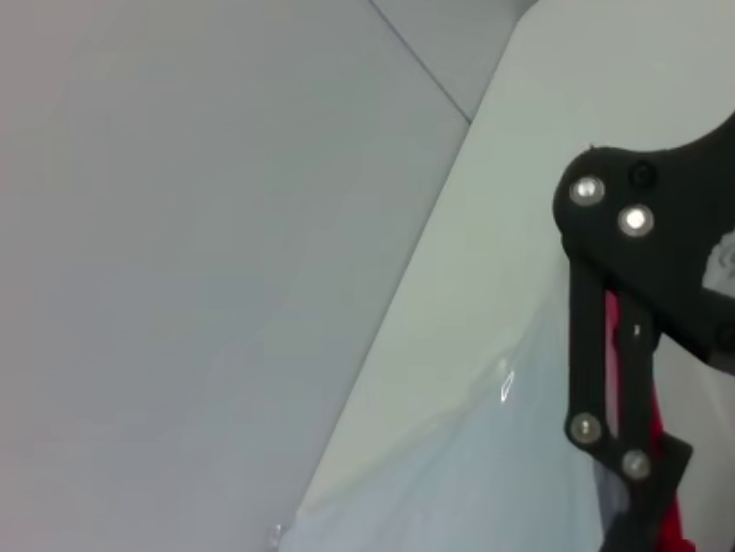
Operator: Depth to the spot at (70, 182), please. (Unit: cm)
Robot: 43.9 cm
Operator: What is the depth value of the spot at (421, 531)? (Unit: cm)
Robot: 41.9 cm
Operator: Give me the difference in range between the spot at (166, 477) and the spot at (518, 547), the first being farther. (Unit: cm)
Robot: 8.0 cm
